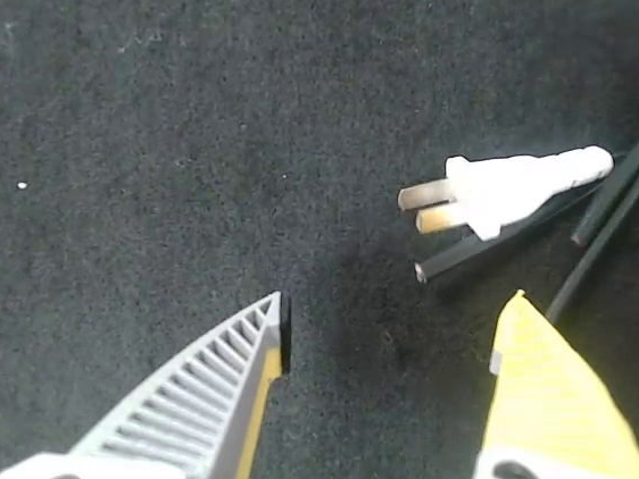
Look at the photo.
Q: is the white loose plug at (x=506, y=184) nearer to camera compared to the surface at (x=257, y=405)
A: nope
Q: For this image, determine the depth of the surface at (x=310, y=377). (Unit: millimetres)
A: 146 mm
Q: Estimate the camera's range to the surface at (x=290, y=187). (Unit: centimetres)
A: 14.7 cm
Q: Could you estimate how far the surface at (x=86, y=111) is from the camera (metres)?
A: 0.152 m
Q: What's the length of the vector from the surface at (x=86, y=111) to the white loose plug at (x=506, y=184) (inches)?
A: 4.7 in
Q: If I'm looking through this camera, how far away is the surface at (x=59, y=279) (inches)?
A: 6.0 in
